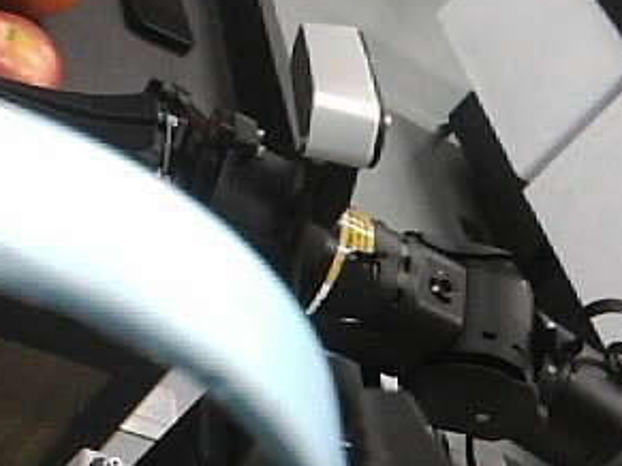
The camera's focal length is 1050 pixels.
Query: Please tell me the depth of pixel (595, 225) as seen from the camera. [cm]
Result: 252.5 cm
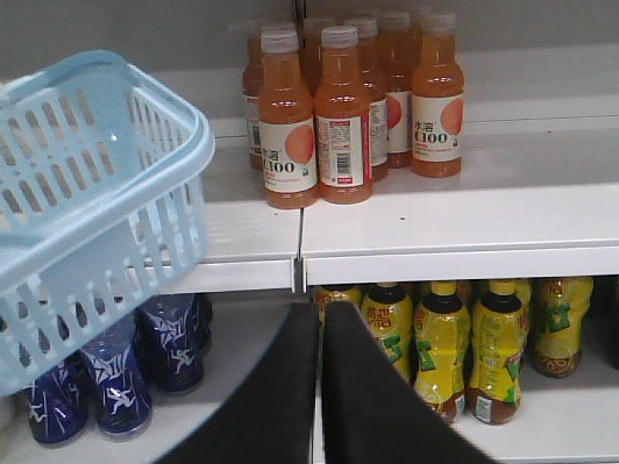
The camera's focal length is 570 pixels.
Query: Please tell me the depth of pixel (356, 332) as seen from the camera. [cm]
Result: 10.2 cm
